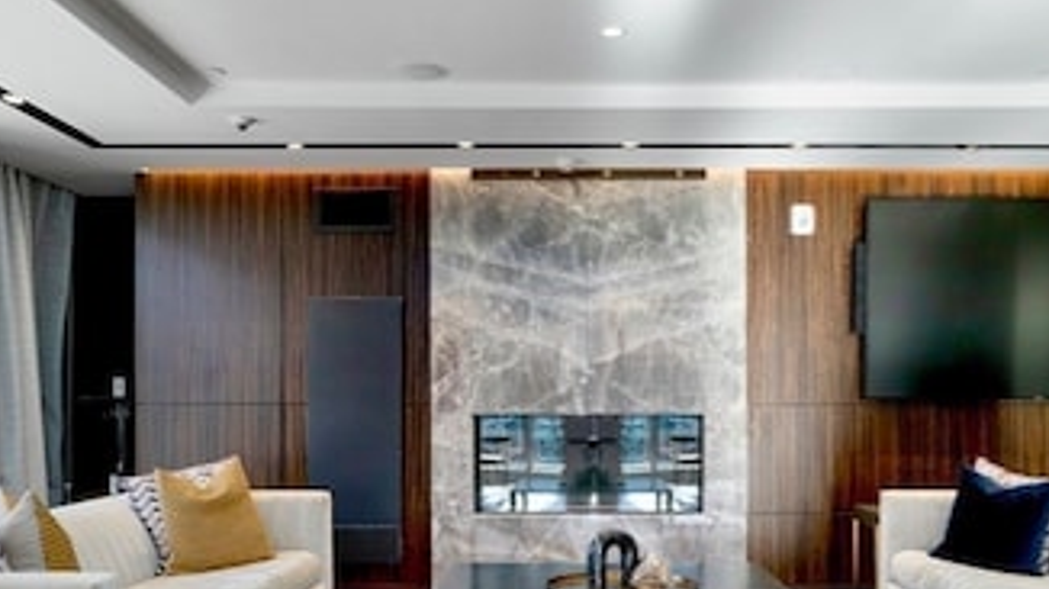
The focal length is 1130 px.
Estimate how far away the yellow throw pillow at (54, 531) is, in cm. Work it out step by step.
Edge pixels: (39, 498), (56, 571)
Physical size ~ 22.8 cm
Size in the image = sqrt((56 - 39)**2 + (571 - 498)**2) = 75 px
Distance from the camera = focal length * physical size / size in the image = 1130 * 22.8 / 75 = 343.5 cm
